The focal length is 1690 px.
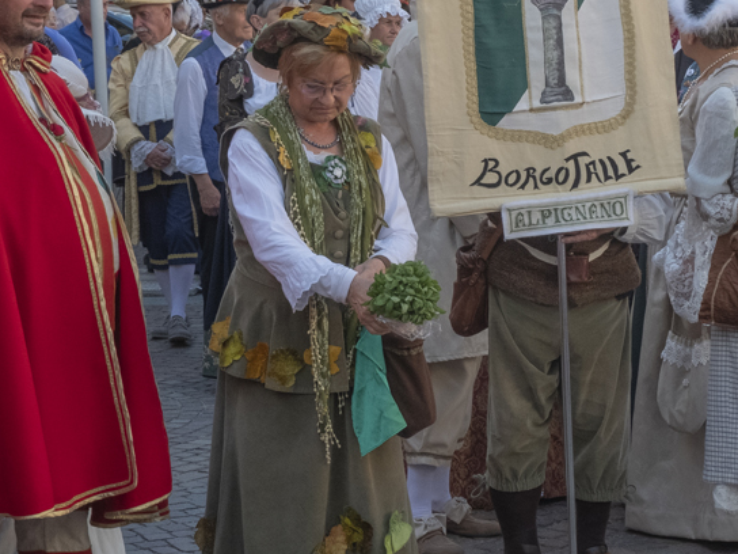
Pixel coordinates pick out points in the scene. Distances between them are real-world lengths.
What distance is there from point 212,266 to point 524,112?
12.9 feet

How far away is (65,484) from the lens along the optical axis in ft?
14.4

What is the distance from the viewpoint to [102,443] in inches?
176

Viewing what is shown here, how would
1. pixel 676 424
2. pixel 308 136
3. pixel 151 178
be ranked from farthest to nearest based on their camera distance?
1. pixel 151 178
2. pixel 676 424
3. pixel 308 136

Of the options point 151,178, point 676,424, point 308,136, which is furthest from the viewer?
point 151,178

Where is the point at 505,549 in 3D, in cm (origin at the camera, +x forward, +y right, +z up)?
(506, 41, -81)

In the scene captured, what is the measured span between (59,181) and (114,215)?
0.23 meters

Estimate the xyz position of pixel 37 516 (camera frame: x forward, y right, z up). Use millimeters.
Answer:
(4206, -794, -574)

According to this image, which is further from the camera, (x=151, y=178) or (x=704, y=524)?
(x=151, y=178)

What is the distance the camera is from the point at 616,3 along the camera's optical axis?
4.68m

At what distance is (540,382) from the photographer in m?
4.84

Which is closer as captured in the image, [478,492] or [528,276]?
[528,276]

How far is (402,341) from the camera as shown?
432 cm

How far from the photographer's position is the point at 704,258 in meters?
4.93

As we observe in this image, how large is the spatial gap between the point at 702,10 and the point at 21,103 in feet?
7.06

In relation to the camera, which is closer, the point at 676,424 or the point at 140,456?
the point at 140,456

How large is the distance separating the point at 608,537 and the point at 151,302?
5896 millimetres

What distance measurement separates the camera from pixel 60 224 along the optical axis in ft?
14.5

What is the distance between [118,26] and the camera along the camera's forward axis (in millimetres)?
16924

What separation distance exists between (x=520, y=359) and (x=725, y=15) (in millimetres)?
1313

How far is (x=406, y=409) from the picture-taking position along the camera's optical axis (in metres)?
4.32

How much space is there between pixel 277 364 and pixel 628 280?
121 cm

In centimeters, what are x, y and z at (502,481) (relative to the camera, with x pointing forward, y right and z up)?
(488, 39, -59)
